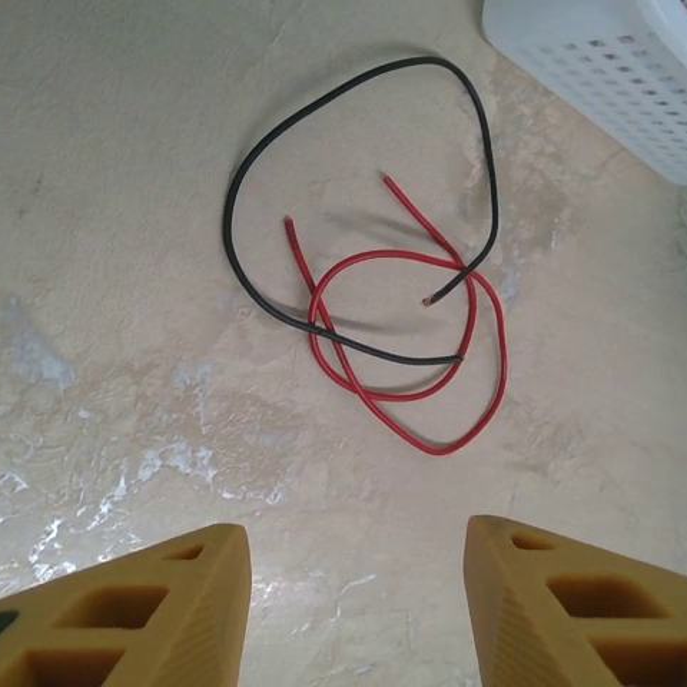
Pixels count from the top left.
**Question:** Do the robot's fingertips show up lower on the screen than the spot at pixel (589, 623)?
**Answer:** no

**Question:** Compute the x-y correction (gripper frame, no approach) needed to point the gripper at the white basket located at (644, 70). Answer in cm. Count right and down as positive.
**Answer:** (+11.9, -7.2)

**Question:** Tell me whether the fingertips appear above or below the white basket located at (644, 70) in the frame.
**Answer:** below

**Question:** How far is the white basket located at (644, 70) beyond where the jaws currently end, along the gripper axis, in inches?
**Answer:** 7.2

